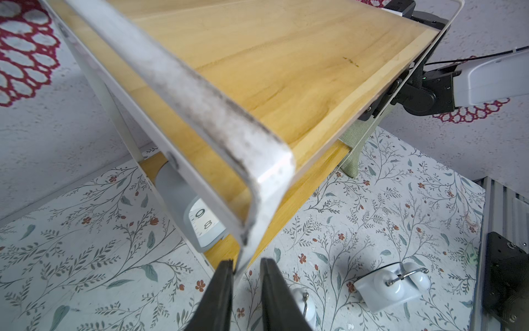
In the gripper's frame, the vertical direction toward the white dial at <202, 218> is down.
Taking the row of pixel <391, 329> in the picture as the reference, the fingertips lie above it.
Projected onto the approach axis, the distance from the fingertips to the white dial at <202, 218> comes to 2.4 in.
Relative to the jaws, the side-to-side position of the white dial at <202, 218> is 1.7 in to the left.
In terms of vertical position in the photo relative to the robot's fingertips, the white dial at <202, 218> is further up.
